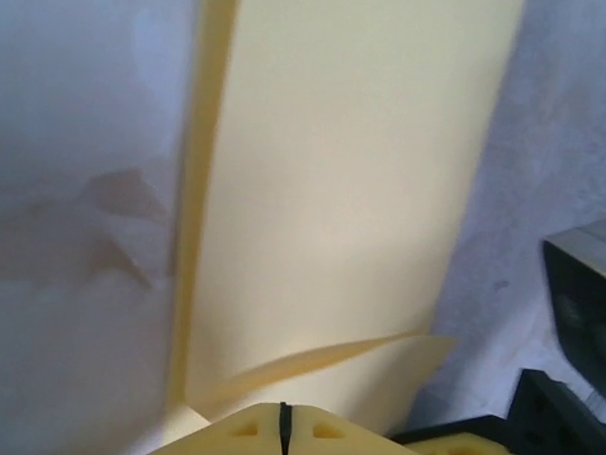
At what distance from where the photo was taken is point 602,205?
0.306 metres

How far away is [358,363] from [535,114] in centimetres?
11.7

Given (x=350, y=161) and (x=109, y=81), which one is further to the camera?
(x=350, y=161)

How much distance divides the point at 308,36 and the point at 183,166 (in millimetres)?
36

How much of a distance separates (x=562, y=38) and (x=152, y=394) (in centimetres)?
18.6

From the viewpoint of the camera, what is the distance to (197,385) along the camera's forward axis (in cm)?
9.7

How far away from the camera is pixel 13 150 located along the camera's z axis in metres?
0.062

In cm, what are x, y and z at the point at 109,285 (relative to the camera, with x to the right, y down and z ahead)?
(-3.1, 0.9, 7.7)

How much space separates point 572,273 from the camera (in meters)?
0.131

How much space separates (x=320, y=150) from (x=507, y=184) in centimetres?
10.8

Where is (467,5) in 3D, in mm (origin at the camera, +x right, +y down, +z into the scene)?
(43, -58, 134)

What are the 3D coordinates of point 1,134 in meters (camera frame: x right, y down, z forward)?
(-0.038, -0.012, 0.061)

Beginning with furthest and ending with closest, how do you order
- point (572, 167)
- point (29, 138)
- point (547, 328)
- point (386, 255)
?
1. point (547, 328)
2. point (572, 167)
3. point (386, 255)
4. point (29, 138)

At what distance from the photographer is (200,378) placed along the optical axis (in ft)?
0.319

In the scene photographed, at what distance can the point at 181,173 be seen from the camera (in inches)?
3.24

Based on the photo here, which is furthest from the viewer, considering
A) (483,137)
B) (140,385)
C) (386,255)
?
(483,137)

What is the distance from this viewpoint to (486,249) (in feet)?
0.621

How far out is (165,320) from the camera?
87 millimetres

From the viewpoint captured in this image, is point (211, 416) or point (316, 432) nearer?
point (316, 432)

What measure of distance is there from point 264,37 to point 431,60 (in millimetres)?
57

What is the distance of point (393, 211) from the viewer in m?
0.134

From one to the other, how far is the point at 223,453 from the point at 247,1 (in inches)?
2.80
